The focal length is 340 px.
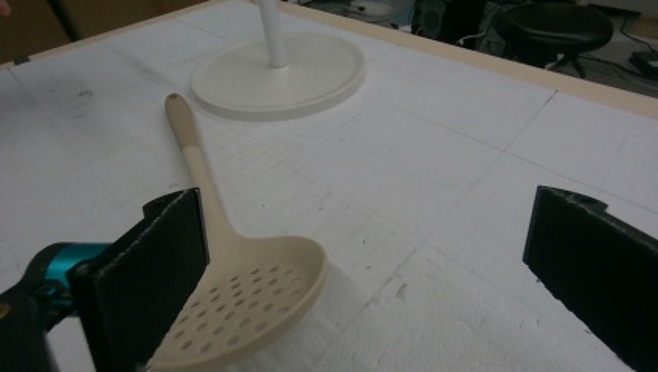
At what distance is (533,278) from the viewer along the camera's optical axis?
19.9 cm

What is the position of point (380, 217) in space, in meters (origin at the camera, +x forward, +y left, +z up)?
(0.240, -0.037, -0.023)

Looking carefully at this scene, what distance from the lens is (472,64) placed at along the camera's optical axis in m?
0.402

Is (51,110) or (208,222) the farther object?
(51,110)

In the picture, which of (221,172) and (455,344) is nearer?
(455,344)

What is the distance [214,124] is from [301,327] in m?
0.230

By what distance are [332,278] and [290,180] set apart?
3.77 inches

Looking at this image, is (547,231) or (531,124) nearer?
(547,231)

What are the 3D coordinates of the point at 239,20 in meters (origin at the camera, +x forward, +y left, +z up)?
(0.561, 0.148, 0.275)

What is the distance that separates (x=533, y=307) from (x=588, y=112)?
230 mm

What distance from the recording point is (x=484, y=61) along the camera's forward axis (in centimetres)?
40.4

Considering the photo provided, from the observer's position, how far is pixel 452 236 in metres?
0.224

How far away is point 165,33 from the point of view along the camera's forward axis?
21.17 inches

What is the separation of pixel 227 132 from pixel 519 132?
0.270m

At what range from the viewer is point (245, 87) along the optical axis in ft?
1.216

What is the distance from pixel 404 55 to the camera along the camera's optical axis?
429mm

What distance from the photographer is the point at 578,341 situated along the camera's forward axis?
0.173m

